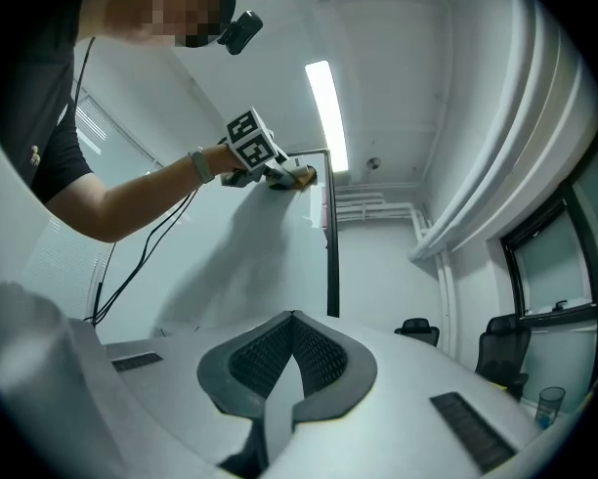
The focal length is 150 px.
Range to the spot at 232,186, in cm? 32 centimeters.
What distance separates the spot at 421,171 from the camera, in cm? 178 centimeters.
Less than 200 centimeters between the lens and the spot at 354,217? (Y/N) N.
